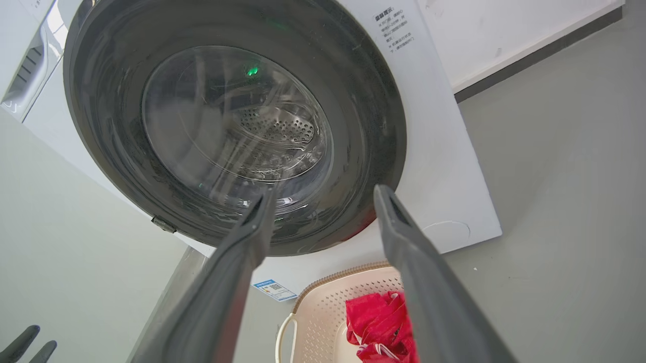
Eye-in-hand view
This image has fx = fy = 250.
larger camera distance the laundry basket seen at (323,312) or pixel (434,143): The laundry basket seen at (323,312).
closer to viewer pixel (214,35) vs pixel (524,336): Pixel (214,35).
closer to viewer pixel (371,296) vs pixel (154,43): Pixel (154,43).
